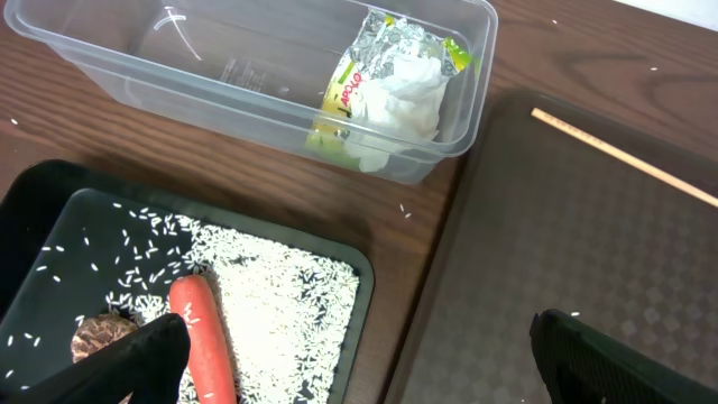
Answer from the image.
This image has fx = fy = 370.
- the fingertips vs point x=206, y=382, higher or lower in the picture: higher
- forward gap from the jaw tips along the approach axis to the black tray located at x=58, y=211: 19 centimeters
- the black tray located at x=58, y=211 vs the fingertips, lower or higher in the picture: higher
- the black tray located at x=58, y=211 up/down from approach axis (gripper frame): down: 6 centimeters
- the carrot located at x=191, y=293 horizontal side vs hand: left
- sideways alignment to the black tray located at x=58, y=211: left: 24 centimeters
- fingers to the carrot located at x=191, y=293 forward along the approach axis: 13 centimeters
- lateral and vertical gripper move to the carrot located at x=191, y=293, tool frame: left: 12 centimeters and down: 10 centimeters
